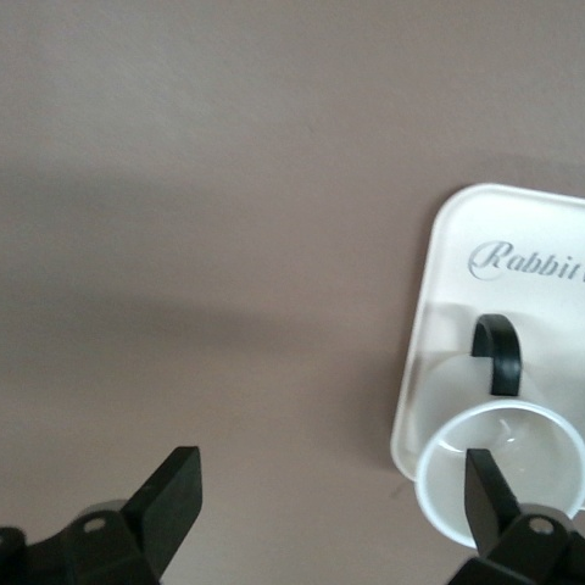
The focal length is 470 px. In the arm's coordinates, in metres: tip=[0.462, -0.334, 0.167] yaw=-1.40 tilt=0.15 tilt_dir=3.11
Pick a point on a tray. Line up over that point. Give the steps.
Tray: at (425, 366)
Spot straight below the gripper: (354, 330)
Gap right in the image ≈ 0.049 m
Gap up in the image ≈ -0.026 m
Image right, in the arm's axes = (cos(yaw), sin(yaw)) = (cos(-1.40), sin(-1.40)) = (0.170, -0.985)
Image up, in the arm's axes = (-sin(yaw), cos(yaw)) = (0.985, 0.170)
Move = gap right · image right + gap up · image up = 0.049 · (0.170, -0.985) + (-0.026) · (0.985, 0.170) = (-0.017, -0.053) m
Target = tip + move = (0.462, -0.334) + (-0.017, -0.053) = (0.445, -0.387) m
Distance to move = √((-0.017)² + (-0.053)²) = 0.056 m
Lined up before the move (within 0.02 m)? 0.056 ≥ 0.02, so no
